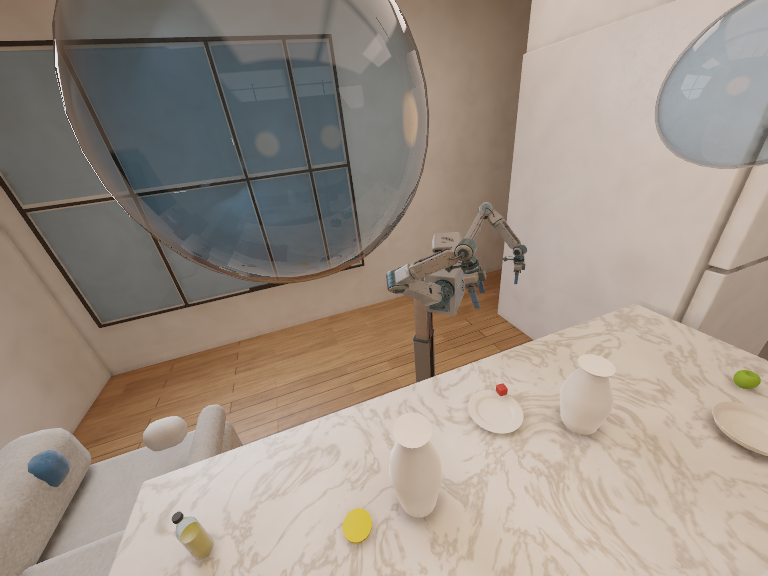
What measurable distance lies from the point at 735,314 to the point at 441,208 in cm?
293.4

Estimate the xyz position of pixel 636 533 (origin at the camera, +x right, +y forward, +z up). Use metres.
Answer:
(0.861, 0.993, -0.838)

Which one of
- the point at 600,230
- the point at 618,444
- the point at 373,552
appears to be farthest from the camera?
the point at 600,230

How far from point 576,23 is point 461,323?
289.5 cm

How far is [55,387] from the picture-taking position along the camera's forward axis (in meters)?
2.76

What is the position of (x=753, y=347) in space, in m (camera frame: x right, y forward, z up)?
(3.073, 2.422, -0.495)

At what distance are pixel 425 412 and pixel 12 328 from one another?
3566 mm

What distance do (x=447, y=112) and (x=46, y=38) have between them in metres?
3.66

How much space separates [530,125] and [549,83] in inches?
13.03

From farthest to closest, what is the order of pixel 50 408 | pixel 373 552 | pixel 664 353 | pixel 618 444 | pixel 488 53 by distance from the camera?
pixel 488 53, pixel 50 408, pixel 664 353, pixel 618 444, pixel 373 552

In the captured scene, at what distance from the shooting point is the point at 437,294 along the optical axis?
1.55 metres

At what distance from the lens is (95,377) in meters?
3.26

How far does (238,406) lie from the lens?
289.3 centimetres

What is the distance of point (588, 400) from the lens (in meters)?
1.20

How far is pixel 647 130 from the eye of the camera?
6.081ft

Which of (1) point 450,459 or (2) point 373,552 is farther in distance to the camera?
(1) point 450,459

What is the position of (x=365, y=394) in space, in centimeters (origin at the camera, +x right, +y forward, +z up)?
(-18.2, 286.5, -104.8)

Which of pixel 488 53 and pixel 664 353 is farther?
pixel 488 53

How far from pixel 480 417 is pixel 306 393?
2.02 meters

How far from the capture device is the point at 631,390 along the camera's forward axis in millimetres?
1490

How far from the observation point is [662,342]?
5.784ft

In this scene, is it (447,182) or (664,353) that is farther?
(447,182)

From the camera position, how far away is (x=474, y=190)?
4143 millimetres
